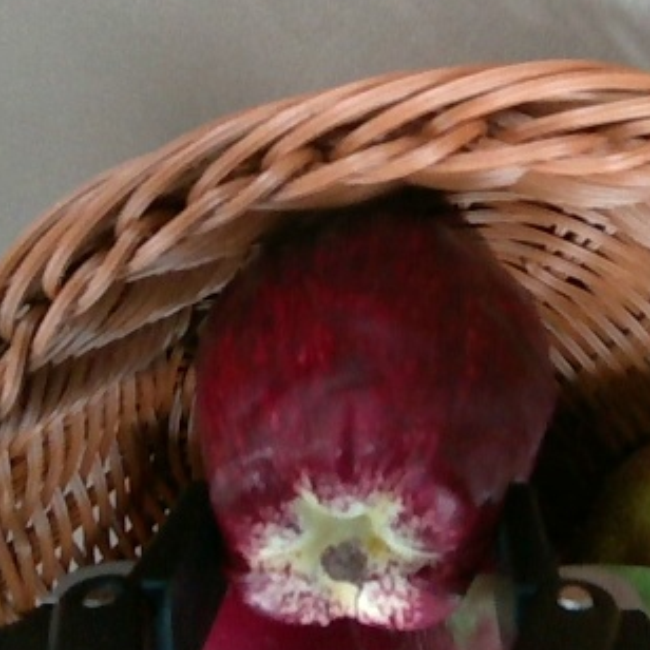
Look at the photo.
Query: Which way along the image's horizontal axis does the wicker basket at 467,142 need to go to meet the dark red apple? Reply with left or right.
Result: left
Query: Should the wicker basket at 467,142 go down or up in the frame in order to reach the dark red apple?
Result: down
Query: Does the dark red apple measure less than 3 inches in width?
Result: Yes
